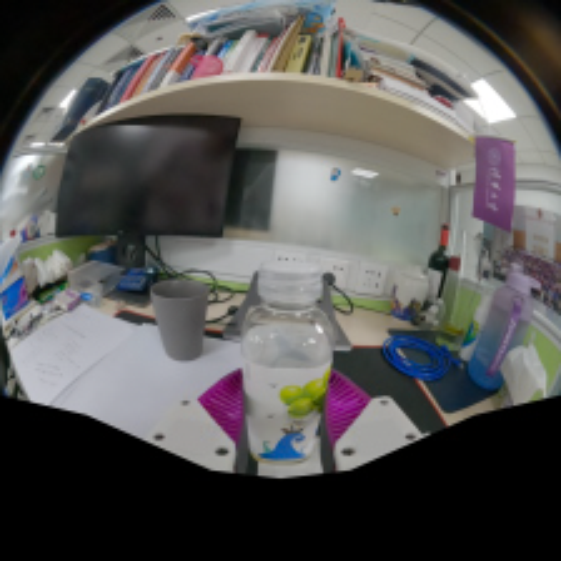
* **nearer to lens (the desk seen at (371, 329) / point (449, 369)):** point (449, 369)
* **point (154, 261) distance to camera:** 23.2 in
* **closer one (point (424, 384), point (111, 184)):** point (424, 384)
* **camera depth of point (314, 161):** 20.6 in
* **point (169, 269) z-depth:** 23.2 in
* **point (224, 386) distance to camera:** 4.2 in
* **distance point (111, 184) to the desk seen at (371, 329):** 29.3 in
